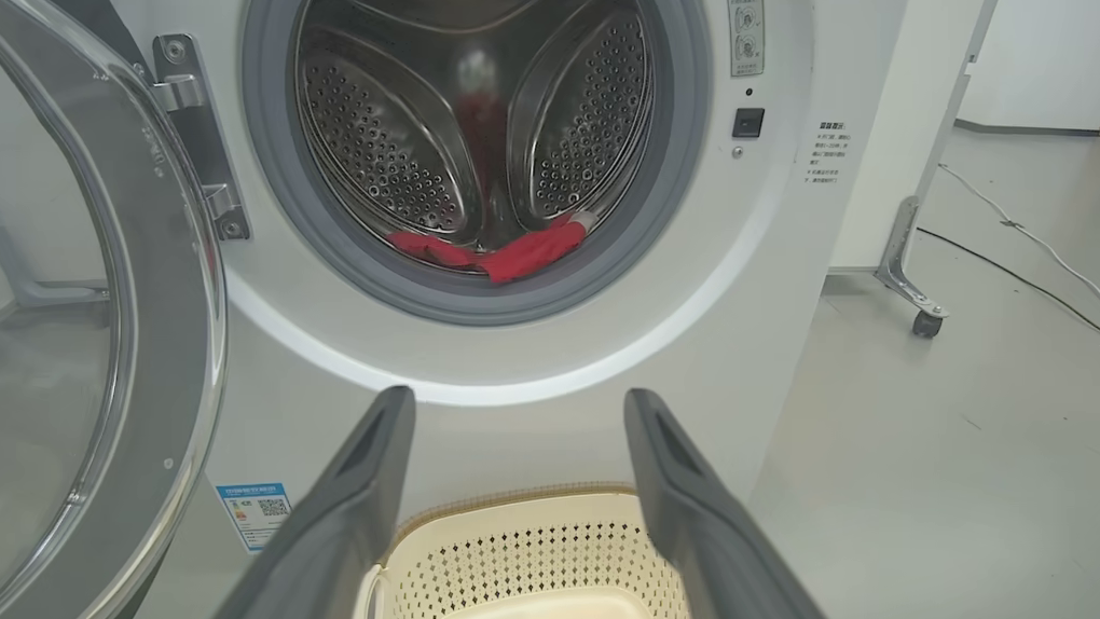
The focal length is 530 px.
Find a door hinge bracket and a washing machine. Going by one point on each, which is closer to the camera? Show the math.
Door hinge bracket: pixel (181, 95), depth ≈ 32.3 cm
Washing machine: pixel (273, 176), depth ≈ 36.7 cm
Comparison: 32.3 < 36.7
Closer: door hinge bracket
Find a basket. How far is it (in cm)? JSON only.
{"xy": [522, 613], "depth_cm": 50.9}
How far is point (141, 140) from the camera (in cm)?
21.7
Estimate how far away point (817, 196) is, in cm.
39.4
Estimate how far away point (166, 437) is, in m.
0.276
